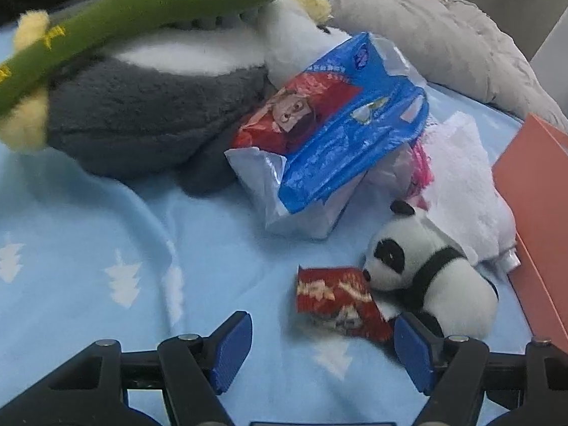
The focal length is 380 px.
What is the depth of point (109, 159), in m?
0.187
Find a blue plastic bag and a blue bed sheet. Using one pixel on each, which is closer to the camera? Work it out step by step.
Blue plastic bag: pixel (304, 151), depth ≈ 23.7 cm
Blue bed sheet: pixel (44, 258), depth ≈ 16.8 cm
Comparison: 16.8 < 23.7
Closer to the camera: blue bed sheet
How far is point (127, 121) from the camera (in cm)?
17.9
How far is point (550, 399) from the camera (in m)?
0.062
